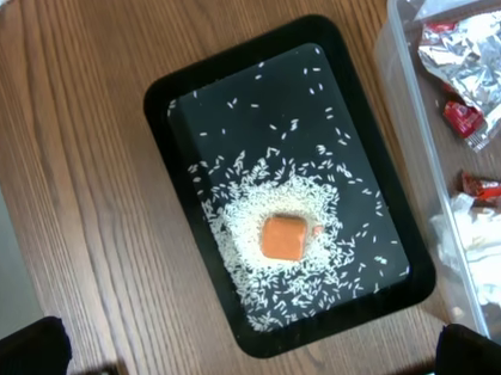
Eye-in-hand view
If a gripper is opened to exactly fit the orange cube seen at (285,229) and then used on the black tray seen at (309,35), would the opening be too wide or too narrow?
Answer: too narrow
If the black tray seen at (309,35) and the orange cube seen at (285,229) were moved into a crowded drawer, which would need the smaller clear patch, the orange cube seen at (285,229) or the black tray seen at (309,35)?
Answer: the orange cube
